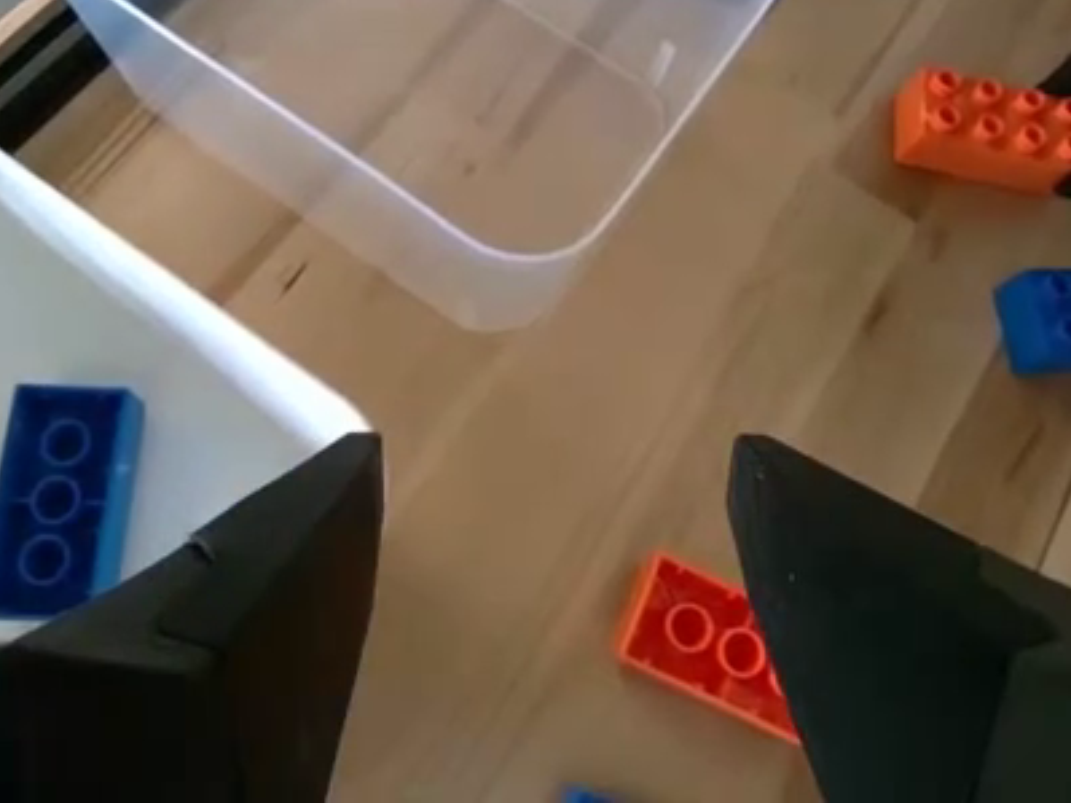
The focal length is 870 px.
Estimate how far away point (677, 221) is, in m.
0.312
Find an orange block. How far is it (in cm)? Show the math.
Location: (989, 132)
Edges: (980, 180), (1002, 83)
Size in the image = sqrt((1002 - 980)**2 + (180 - 83)**2) = 99 px
Actual size ~ 3.5 cm
Distance = focal length * actual size / size in the image = 870 * 3.5 / 99 = 30.8 cm
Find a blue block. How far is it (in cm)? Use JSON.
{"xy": [71, 441], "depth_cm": 24.5}
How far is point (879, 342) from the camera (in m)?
0.303
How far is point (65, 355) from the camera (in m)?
0.275
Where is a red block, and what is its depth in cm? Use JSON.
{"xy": [691, 643], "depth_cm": 24.5}
